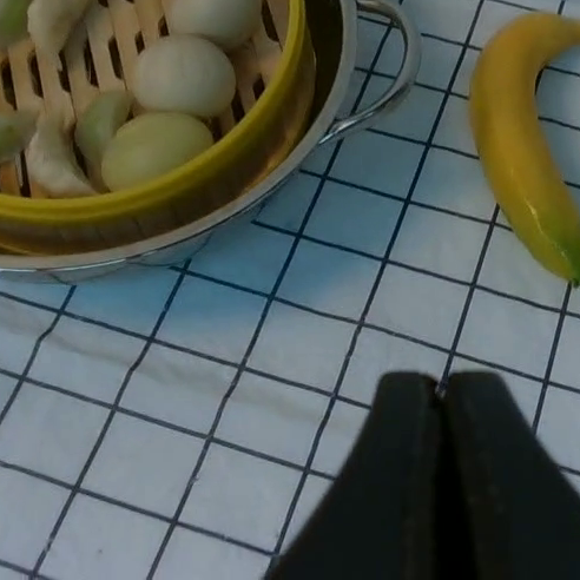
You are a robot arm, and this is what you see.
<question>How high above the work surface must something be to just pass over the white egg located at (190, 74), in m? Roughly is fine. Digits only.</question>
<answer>0.10</answer>
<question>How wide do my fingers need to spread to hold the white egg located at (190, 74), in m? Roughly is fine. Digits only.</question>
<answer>0.05</answer>
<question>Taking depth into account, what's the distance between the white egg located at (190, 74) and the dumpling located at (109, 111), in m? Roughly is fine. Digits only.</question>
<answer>0.04</answer>
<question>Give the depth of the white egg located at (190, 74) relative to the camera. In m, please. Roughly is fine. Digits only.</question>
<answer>0.51</answer>
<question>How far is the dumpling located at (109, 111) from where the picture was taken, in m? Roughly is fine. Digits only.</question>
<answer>0.51</answer>
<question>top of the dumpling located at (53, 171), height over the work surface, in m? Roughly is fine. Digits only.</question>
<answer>0.08</answer>
